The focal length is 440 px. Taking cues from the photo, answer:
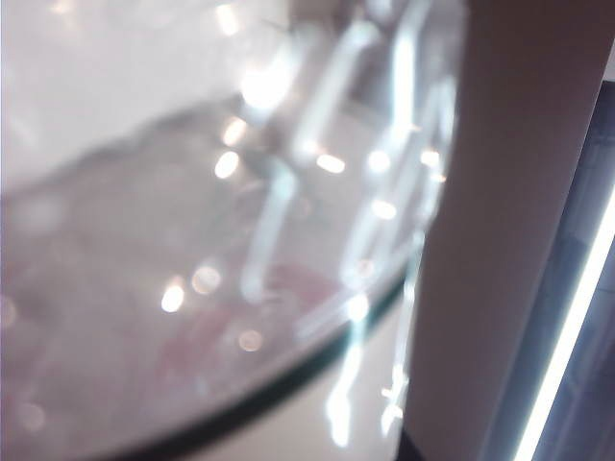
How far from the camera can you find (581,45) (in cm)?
44.3

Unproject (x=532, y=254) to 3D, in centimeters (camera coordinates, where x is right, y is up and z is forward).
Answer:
(25.2, -3.0, 50.3)

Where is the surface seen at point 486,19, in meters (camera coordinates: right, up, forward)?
(0.179, 0.216, 0.452)

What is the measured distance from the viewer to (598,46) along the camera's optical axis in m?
0.441

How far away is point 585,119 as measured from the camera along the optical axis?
1.504ft

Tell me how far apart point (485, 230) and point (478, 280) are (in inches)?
2.42

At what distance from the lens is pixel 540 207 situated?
49.1cm

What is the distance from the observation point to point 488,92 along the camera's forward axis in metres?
0.465

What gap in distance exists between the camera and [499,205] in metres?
0.498

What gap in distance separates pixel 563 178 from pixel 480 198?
0.285 feet

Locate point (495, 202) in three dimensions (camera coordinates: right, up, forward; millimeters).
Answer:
(207, 31, 498)

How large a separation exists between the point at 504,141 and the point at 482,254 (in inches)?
5.11

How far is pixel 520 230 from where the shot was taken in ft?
1.647

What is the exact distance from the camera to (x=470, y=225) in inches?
19.93

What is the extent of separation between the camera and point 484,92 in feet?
1.527
